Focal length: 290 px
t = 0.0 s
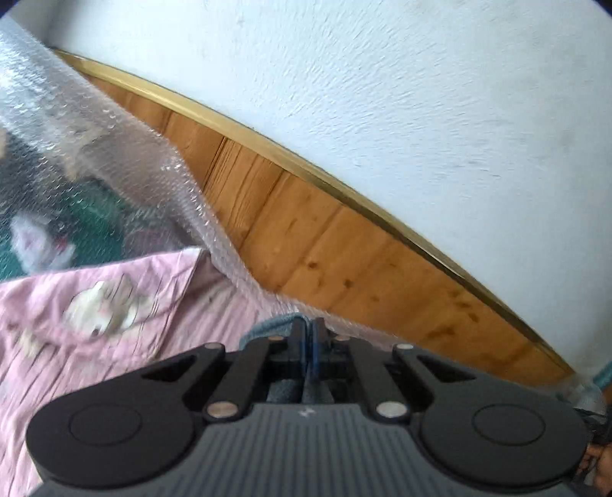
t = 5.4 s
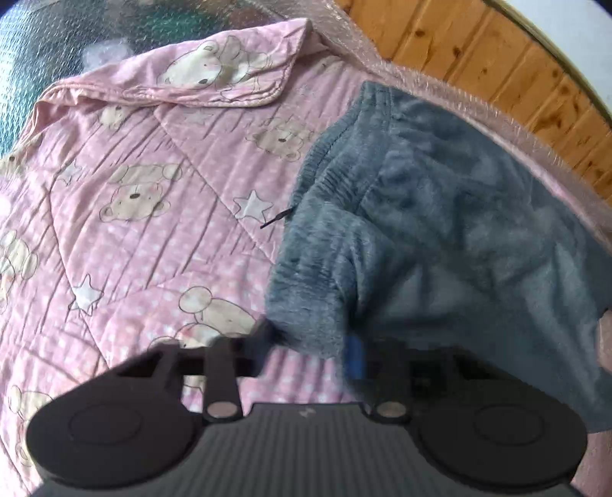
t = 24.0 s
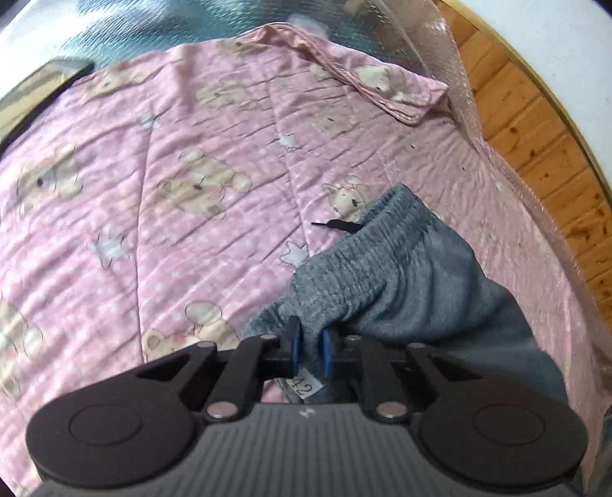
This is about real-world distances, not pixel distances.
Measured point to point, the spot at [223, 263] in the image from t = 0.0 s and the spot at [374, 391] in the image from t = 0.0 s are 0.34 m apart.
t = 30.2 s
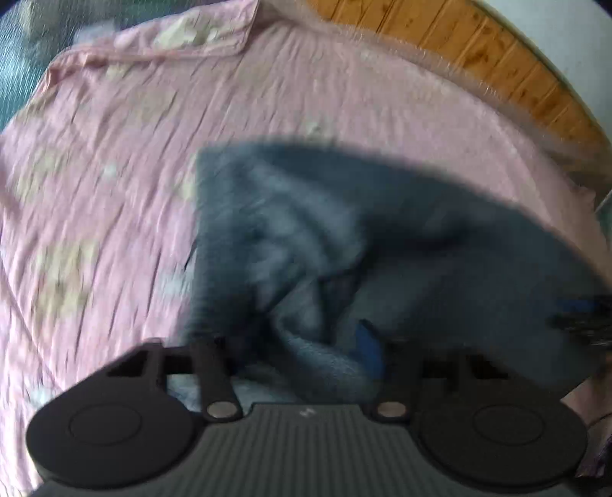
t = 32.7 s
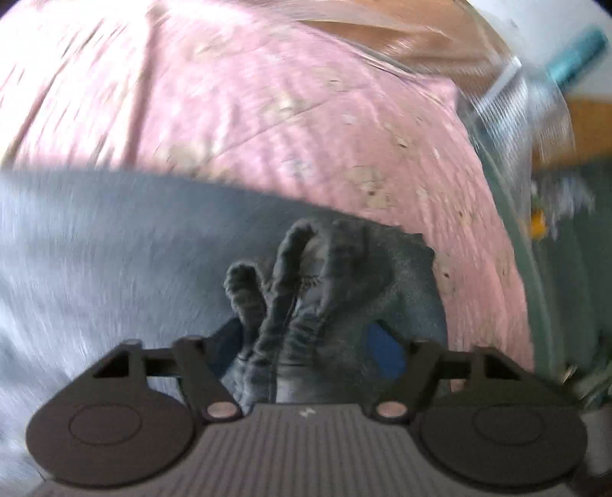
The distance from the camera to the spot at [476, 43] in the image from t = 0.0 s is 0.22 m.
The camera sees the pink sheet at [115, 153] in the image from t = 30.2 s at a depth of 0.18 m.
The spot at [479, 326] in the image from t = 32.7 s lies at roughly 0.32 m from the camera.
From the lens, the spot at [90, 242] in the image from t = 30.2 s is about 0.15 m away.
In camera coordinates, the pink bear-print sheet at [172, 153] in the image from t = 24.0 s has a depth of 0.18 m.
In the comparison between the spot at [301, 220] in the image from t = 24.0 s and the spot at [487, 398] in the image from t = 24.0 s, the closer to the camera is the spot at [487, 398] in the image from t = 24.0 s.
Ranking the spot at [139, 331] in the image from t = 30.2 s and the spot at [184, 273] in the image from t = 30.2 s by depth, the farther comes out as the spot at [184, 273] in the image from t = 30.2 s.
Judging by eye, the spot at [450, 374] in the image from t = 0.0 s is 0.08 m from the camera.
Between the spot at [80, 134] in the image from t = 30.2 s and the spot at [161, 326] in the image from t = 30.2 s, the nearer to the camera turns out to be the spot at [161, 326] in the image from t = 30.2 s.
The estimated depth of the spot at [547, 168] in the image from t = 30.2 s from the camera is 0.59 m.
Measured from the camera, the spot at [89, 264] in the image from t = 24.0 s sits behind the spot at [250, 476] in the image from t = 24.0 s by 0.09 m.
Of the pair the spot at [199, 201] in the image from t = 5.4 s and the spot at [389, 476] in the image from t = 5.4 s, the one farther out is the spot at [199, 201] in the image from t = 5.4 s.
